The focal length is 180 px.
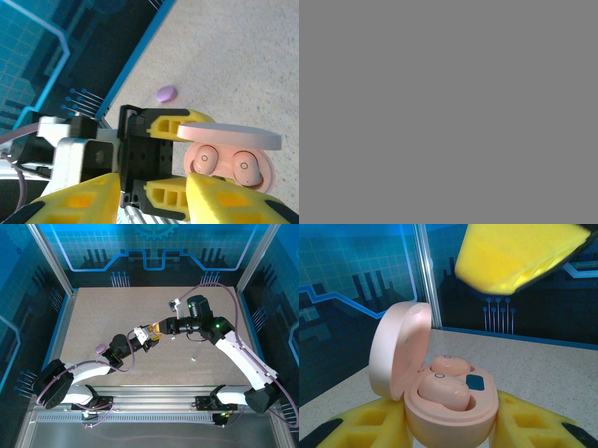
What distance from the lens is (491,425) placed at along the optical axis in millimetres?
66

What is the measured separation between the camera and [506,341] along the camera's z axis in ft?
2.11

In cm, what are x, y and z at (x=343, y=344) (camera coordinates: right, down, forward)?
(-32.4, 2.6, 55.9)

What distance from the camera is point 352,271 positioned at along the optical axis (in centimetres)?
55.6

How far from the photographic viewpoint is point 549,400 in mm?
383

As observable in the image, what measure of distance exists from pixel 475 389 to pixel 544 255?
6.0 cm

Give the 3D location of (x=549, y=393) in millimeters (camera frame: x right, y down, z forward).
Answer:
(223, 129, 399)

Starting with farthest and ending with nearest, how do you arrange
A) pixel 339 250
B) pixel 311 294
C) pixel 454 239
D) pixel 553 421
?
1. pixel 454 239
2. pixel 339 250
3. pixel 311 294
4. pixel 553 421

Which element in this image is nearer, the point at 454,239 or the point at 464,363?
the point at 464,363

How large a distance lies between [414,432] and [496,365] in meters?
0.48

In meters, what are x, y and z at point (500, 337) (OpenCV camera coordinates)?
(0.193, 0.009, 0.675)

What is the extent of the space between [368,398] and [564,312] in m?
0.63

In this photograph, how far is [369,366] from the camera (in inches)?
2.27

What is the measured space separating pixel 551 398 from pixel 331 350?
593mm

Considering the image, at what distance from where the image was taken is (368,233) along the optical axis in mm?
581

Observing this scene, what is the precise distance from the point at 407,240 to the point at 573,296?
0.62 m

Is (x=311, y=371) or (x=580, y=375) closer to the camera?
(x=580, y=375)

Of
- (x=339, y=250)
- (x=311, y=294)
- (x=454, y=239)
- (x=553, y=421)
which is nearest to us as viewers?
(x=553, y=421)

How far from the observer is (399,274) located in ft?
2.30

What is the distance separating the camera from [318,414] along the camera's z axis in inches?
17.55

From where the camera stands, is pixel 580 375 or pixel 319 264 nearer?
pixel 580 375

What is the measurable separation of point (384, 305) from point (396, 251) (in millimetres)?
208

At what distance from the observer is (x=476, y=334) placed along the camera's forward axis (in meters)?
0.76
